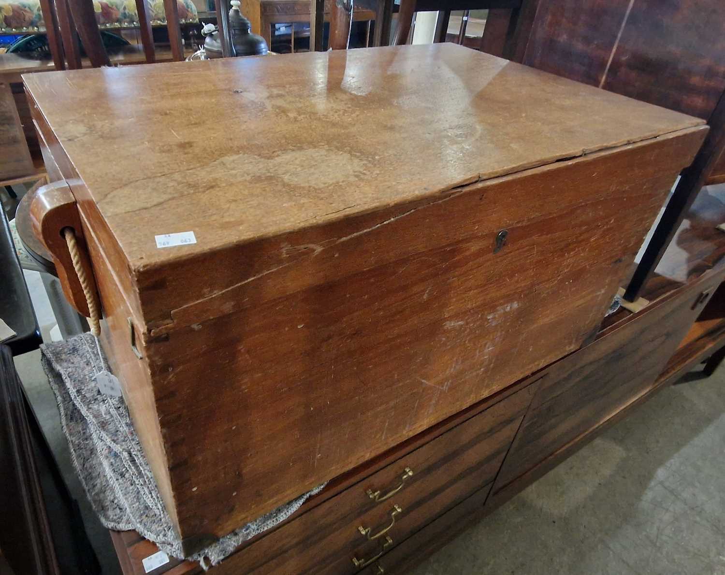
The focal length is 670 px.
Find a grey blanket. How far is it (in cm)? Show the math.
Location: (124, 455)
Edge pixels: (41, 347), (217, 562)
Size in the image = √((217 − 41)² + (562 − 347)²) = 278 px
Physical size ≈ 46.3 cm
Depth = focal length × physical size / size in the image = 670 × 46.3 / 278 = 111.6 cm
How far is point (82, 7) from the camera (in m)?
1.326
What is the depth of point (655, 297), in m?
1.580
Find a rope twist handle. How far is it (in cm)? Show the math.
Location: (83, 280)
Edge pixels: (67, 227), (99, 334)
Size in the image = √((99 − 67)² + (334 − 227)²) = 112 px
Physical size ≈ 15.5 cm
Depth = focal length × physical size / size in the image = 670 × 15.5 / 112 = 92.7 cm
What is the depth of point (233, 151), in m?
0.877
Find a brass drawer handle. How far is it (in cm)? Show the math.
Location: (391, 492)
Edge pixels: (370, 498), (412, 473)
Size in the image = √((412 − 370)² + (498 − 473)²) = 49 px
Physical size ≈ 8.7 cm
Depth = focal length × physical size / size in the image = 670 × 8.7 / 49 = 119.0 cm
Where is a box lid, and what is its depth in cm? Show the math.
Location: (312, 135)
Edge pixels: (69, 155), (698, 120)
Size in the image = √((698 − 69)² + (155 − 120)²) = 630 px
Physical size ≈ 89.5 cm
Depth = focal length × physical size / size in the image = 670 × 89.5 / 630 = 95.2 cm
